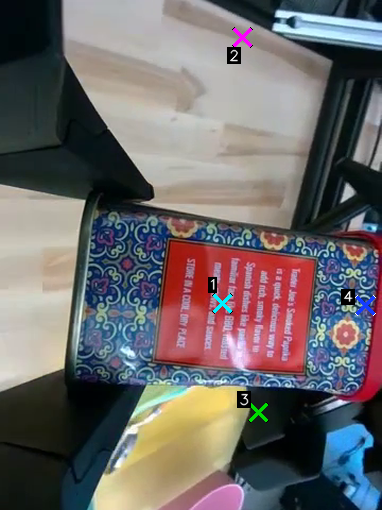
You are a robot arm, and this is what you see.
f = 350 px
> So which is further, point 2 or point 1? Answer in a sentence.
From the camera's viewpoint, the farther of point 2 and point 1 is point 2.
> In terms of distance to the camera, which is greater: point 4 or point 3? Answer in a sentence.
As for point 4 and point 3, the farther away is point 3.
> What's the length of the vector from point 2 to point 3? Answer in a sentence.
Point 3 lies at a distance from point 2 of about 33.9 centimeters.
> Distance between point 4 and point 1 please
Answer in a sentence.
The 3D distance between point 4 and point 1 comes to 3.7 centimeters.
